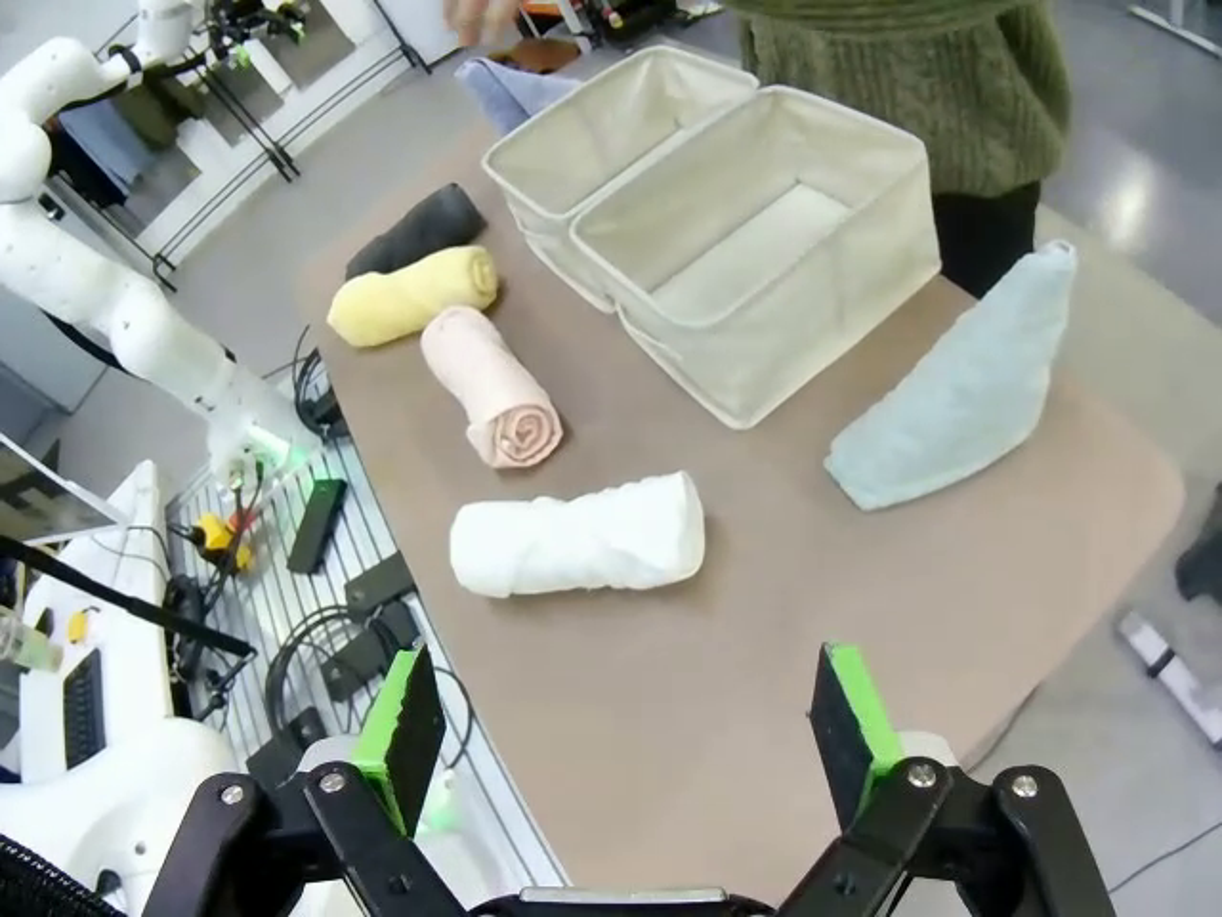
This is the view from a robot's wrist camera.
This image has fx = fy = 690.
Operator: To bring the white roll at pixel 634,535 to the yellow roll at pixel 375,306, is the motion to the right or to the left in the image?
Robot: left
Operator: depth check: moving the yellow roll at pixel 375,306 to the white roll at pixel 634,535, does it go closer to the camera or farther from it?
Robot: closer
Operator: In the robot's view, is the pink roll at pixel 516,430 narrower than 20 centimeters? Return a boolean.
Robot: true
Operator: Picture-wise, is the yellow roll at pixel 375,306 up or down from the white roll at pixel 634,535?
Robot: up
